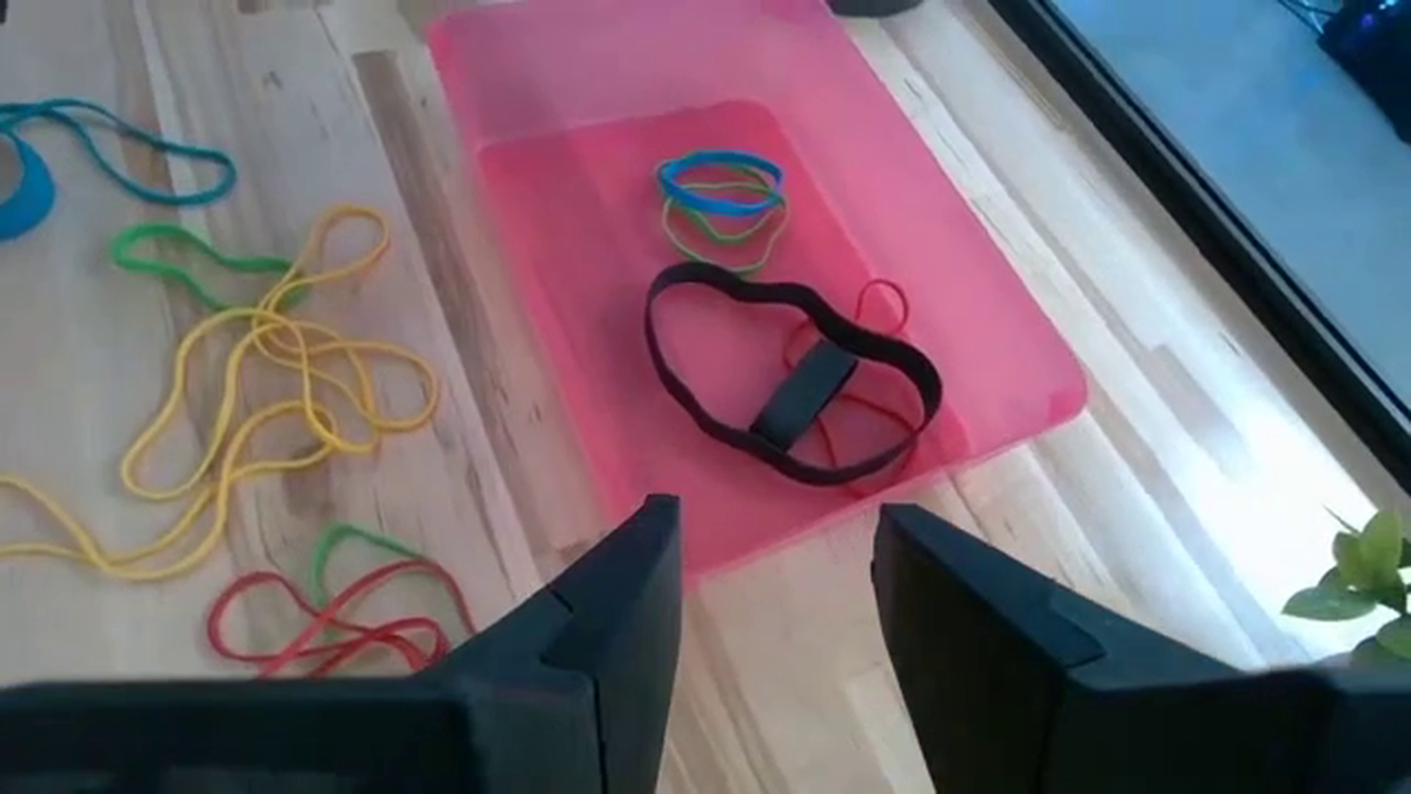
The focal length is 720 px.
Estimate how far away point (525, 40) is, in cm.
31.7
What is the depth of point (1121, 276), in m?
0.391
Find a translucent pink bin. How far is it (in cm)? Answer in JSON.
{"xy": [600, 87], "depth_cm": 35.3}
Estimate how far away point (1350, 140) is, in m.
2.167
